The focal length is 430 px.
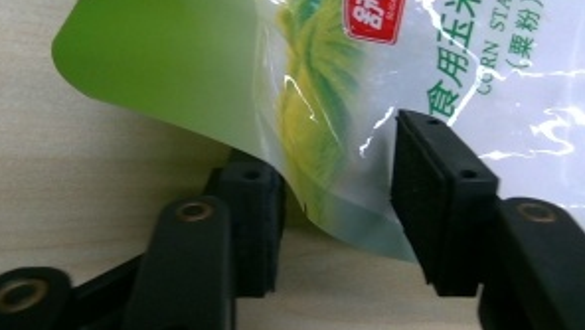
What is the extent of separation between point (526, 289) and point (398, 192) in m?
0.040

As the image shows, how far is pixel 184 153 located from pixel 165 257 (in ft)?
0.173

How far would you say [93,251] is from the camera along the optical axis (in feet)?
0.335

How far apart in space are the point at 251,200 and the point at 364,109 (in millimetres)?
38

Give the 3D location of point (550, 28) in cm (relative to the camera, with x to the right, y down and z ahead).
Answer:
(7.8, -4.1, 12.4)

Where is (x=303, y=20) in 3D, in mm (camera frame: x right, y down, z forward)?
(3, -34, 100)

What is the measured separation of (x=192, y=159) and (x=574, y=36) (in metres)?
0.118

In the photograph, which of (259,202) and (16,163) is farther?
(16,163)

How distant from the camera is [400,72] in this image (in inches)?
4.63

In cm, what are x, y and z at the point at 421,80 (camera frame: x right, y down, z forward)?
(3.7, -2.4, 11.9)

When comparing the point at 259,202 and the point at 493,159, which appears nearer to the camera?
the point at 259,202

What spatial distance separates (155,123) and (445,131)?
7.2cm

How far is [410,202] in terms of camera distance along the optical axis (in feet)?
0.300

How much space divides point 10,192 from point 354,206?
0.078m

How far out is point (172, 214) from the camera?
73 millimetres

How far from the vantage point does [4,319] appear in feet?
0.183

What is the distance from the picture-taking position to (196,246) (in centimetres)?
6.6

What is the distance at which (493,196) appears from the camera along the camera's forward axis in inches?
2.94

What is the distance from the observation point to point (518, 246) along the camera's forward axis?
0.065 metres

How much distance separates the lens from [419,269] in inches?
5.13
